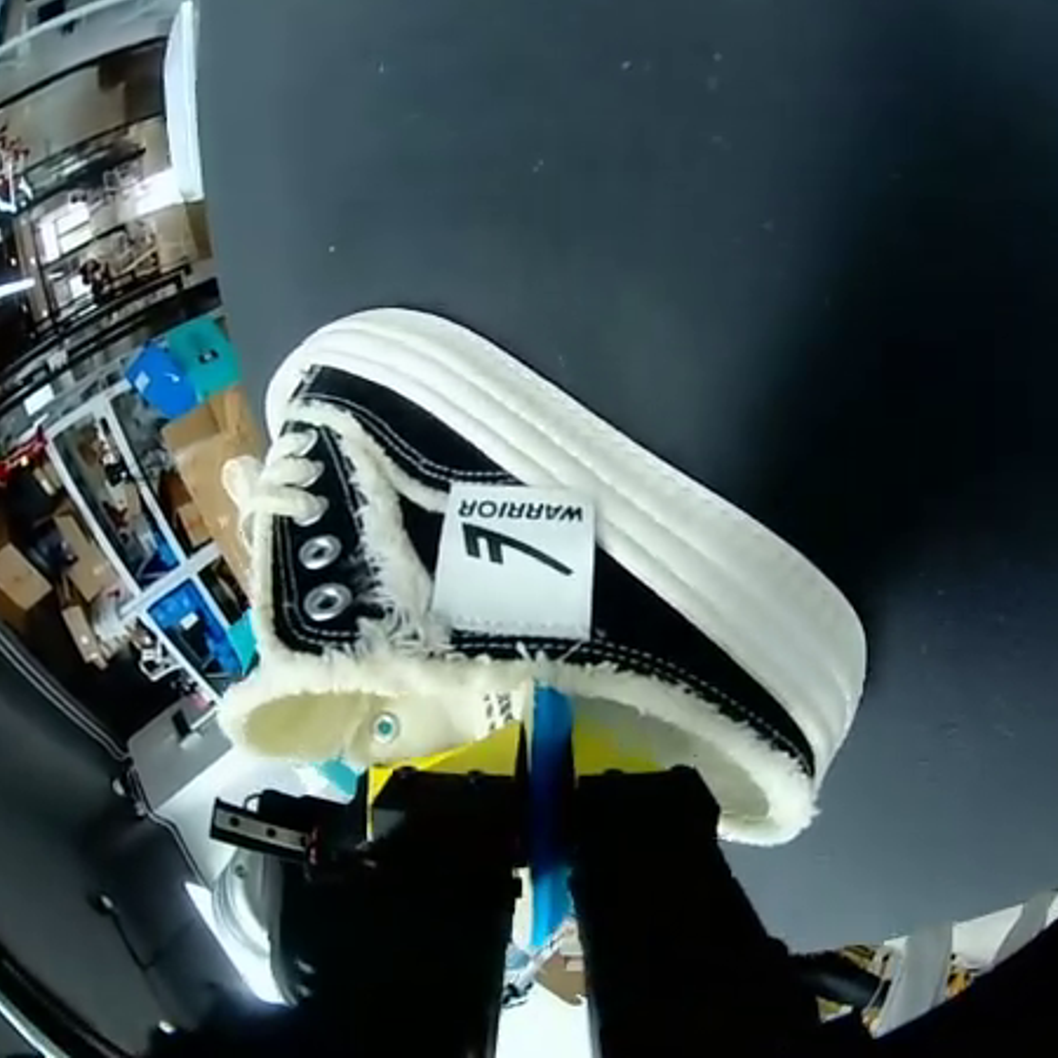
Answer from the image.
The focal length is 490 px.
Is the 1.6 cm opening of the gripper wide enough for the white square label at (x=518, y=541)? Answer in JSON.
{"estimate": false}
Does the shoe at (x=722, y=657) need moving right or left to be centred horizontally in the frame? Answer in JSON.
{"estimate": "left"}
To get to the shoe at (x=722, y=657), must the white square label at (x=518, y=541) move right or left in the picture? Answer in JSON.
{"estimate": "right"}
